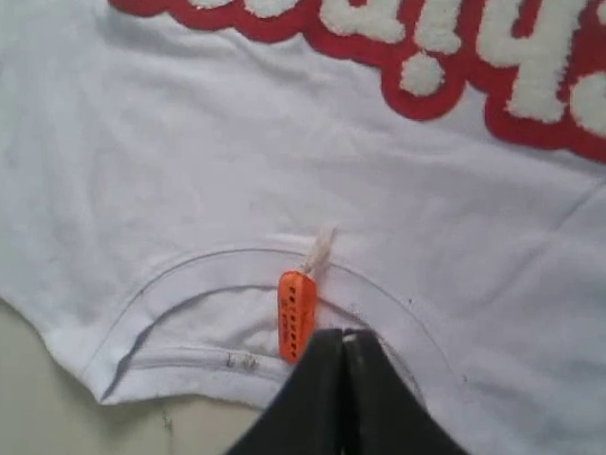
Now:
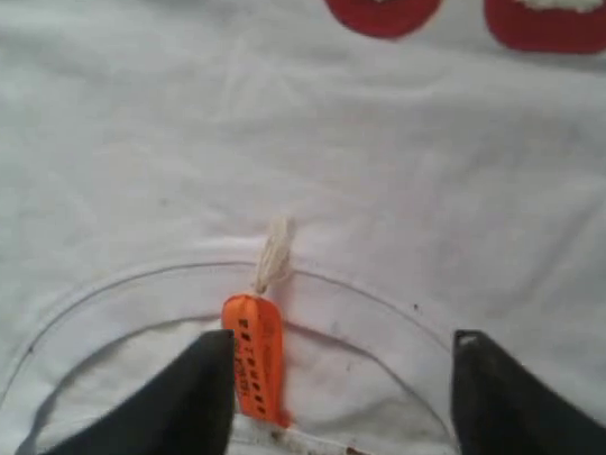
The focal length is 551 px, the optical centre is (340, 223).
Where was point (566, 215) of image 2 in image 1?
[520, 254]
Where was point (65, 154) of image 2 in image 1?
[193, 163]
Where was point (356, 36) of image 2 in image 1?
[398, 116]
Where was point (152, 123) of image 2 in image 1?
[255, 151]
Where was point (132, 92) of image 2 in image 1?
[246, 129]
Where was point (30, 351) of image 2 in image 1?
[141, 293]
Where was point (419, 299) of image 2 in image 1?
[413, 296]
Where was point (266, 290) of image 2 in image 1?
[310, 272]
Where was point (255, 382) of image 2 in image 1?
[293, 333]
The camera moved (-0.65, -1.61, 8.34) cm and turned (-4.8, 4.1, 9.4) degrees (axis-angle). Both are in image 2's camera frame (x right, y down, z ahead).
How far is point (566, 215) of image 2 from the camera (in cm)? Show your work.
In image 1: (520, 254)
Lens distortion: small
Corrected for the turn = (520, 254) rotated by (4.8, -4.1, -9.4) degrees = (476, 182)
Disparity in x = 476 − 566 = -90 px
Pixels from centre = 476 − 340 = 136 px
Depth = (focal length × move right − pixels from centre × move ahead) ÷ disparity = (551 × (-0.65) − 136 × 8.34) ÷ (-90) = (-358.15 − 1134.24) ÷ (-90) = -1492.39 ÷ (-90) = 16.6 cm
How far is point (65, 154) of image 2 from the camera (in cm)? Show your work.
In image 1: (193, 163)
Lens distortion: small
Corrected for the turn = (193, 163) rotated by (4.8, -4.1, -9.4) degrees = (136, 143)
Disparity in x = 136 − 65 = 71 px
Pixels from centre = 136 − 340 = -204 px
Depth = (focal length × move right − pixels from centre × move ahead) ÷ disparity = (551 × (-0.65) − (-204) × 8.34) ÷ 71 = (-358.15 − (-1701.36)) ÷ 71 = 1343.21 ÷ 71 = 18.9 cm
